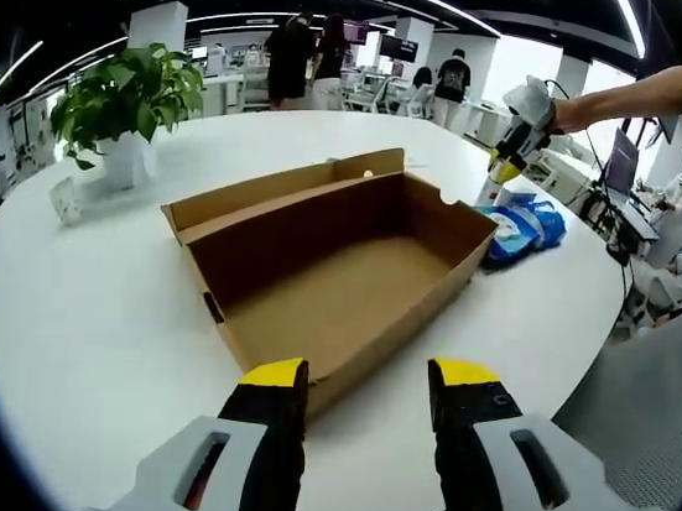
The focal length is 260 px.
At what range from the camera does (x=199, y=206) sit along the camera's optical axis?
328mm

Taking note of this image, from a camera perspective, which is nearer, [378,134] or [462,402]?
[462,402]

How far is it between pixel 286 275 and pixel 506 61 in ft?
20.326

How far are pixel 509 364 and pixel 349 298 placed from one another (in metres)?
0.196

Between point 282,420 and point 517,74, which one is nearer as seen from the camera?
point 282,420

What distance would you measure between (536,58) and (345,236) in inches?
230.68

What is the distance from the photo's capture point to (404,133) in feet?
2.806

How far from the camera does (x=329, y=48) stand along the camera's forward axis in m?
2.033

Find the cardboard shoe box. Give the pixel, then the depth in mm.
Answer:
[337, 267], 316 mm

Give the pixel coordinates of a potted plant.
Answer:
(126, 107)

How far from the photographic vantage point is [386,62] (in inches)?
127.63

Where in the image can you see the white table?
(77, 323)

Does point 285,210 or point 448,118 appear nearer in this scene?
point 285,210

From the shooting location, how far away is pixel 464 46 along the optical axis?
4219mm

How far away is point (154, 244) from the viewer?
313mm

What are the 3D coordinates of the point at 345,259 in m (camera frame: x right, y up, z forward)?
(0.006, -0.005, 0.327)

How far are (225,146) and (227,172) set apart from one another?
6.91 inches

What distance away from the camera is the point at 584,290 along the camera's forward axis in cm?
32.0

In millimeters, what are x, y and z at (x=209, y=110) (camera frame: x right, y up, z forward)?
(-1575, 1635, 2423)

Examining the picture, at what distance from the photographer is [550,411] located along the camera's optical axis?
0.175 m
